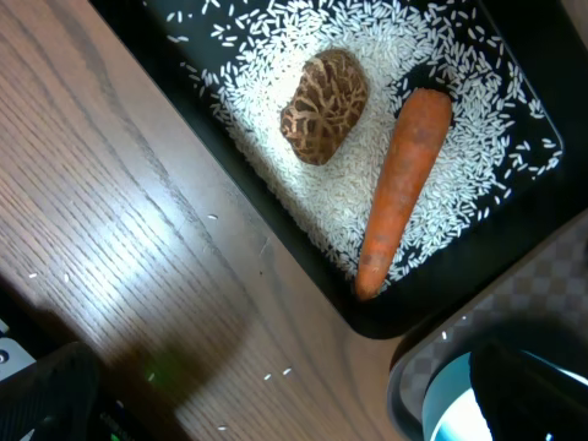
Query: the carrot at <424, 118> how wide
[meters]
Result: Roughly 0.024 meters
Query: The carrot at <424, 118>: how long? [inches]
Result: Roughly 5.3 inches
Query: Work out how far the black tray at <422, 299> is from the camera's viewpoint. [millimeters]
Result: Roughly 262 millimeters
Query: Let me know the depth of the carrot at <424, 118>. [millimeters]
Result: Roughly 221 millimeters
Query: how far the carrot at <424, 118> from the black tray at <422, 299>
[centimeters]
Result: Roughly 11.7 centimeters
